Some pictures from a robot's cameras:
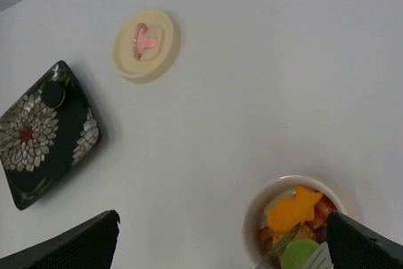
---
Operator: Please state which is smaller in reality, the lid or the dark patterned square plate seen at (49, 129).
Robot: The lid.
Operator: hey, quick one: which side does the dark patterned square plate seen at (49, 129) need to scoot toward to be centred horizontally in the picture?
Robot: Right.
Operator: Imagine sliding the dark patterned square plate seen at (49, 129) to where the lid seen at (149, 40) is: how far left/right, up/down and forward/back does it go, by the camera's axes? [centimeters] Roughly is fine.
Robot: Right by 18 cm, up by 13 cm, back by 5 cm.
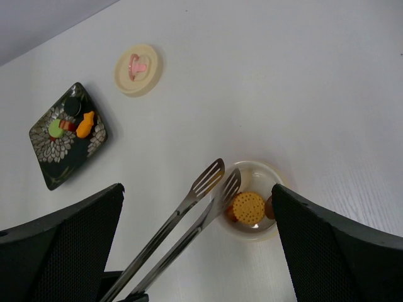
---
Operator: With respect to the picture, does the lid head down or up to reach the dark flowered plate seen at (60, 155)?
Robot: Down.
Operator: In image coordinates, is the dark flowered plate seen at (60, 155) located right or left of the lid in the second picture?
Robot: Left.
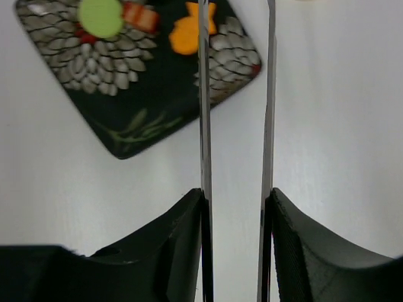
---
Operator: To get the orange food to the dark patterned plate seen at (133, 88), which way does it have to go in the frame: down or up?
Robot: Down.
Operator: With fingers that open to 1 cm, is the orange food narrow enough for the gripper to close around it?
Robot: No.
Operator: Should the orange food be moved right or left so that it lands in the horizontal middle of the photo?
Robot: Right.
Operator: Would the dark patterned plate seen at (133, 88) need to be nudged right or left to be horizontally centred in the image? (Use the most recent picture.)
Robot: Right.
